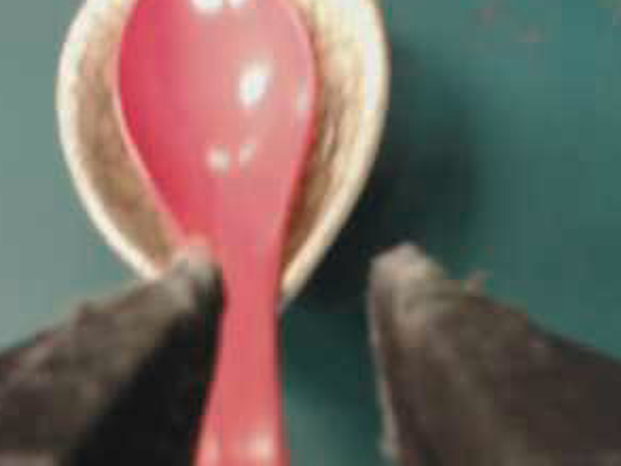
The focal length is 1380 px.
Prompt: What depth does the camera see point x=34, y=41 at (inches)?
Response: 12.4 in.

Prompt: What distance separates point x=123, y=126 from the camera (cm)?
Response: 26.9 cm.

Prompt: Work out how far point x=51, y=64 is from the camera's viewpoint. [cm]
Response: 31.0 cm.

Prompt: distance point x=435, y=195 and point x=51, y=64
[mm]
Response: 97 mm.

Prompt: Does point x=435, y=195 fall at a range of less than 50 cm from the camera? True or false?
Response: True.

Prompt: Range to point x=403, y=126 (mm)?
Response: 282 mm.

